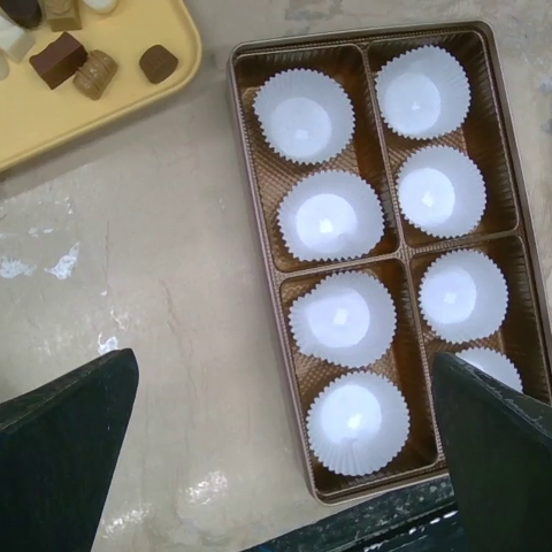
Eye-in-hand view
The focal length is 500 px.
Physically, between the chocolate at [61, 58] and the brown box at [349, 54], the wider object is the brown box.
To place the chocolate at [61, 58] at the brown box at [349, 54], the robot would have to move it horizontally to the right in the image.
